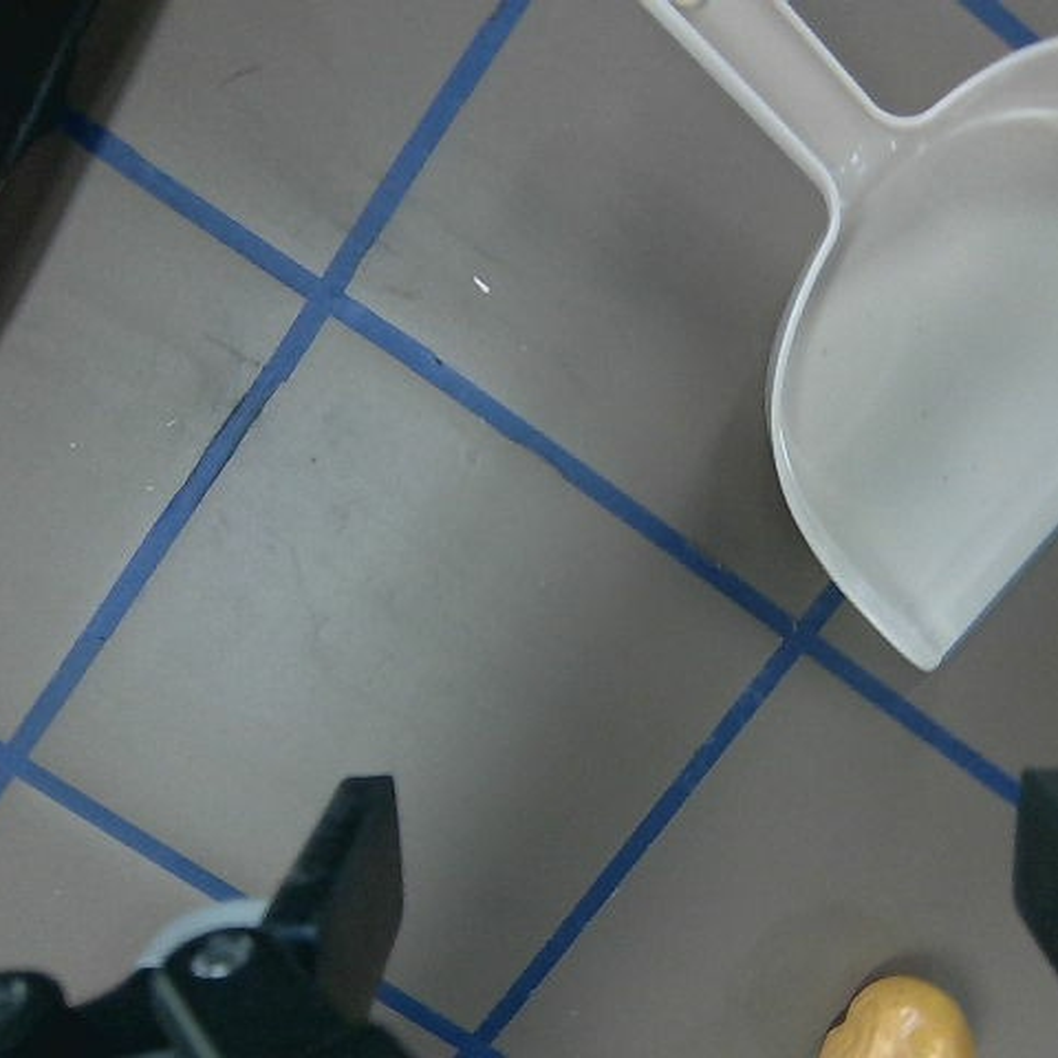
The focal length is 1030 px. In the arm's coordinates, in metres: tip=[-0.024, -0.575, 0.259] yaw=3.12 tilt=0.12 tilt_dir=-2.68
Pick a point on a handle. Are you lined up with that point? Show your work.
Handle: at (754, 45)
Spot straight below the gripper: (607, 520)
Offset right in the picture: about 0.060 m
Offset up in the picture: about 0.185 m
Picture right, in the arm's axes = (cos(yaw), sin(yaw)) = (cos(3.12), sin(3.12)) = (-1.000, 0.022)
Picture up, in the arm's axes = (-sin(yaw), cos(yaw)) = (-0.022, -1.000)
Move = offset right * picture right + offset up * picture up = 0.060 * (-1.000, 0.022) + 0.185 * (-0.022, -1.000) = (-0.064, -0.184) m
Target = tip + move = (-0.024, -0.575) + (-0.064, -0.184) = (-0.088, -0.759) m
Length of the move = sqrt((-0.064)^2 + (-0.184)^2) = 0.195 m
Lined up (within 0.02 m)? 0.195 >= 0.02, so no
